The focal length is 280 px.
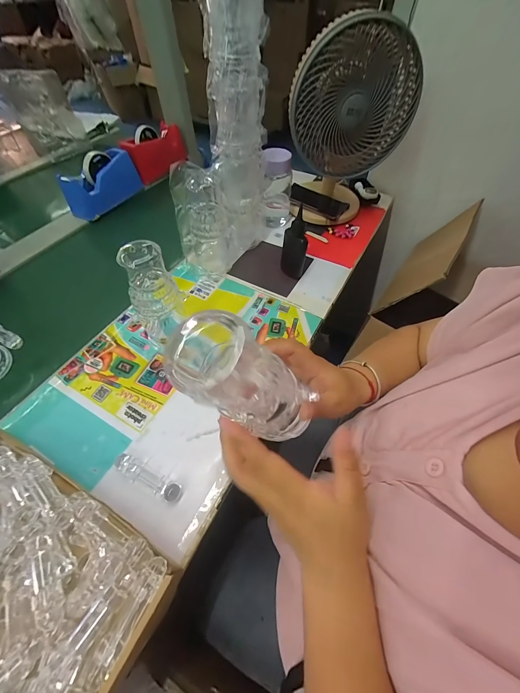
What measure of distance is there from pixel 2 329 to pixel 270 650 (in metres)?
0.610

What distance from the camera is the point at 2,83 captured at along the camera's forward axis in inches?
36.40

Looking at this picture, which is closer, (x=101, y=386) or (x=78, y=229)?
(x=101, y=386)

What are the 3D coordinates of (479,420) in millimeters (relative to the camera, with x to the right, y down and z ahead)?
(174, 59, 218)

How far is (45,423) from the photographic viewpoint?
0.401 metres

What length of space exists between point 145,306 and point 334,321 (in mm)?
823

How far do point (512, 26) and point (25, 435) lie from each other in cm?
83.0

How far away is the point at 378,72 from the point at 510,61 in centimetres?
21.4

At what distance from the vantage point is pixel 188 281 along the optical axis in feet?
1.883

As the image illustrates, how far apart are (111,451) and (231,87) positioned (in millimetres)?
556

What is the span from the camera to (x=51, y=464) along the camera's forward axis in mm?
367

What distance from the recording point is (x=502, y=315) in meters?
0.242

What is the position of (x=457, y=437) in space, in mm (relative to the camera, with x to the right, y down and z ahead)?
(161, 74, 225)

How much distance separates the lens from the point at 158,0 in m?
0.627

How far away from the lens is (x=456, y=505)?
199mm

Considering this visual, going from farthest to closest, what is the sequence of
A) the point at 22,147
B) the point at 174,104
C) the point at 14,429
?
1. the point at 22,147
2. the point at 174,104
3. the point at 14,429

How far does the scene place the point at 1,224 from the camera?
0.955 m

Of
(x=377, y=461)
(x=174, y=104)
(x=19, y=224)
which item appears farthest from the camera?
(x=19, y=224)

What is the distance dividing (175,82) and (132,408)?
0.860 metres

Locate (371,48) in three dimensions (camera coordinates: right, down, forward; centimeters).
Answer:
(18.7, -50.1, 46.4)

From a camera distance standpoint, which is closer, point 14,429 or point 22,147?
point 14,429

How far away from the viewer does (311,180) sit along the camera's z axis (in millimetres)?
760

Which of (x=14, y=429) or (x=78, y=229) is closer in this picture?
(x=14, y=429)
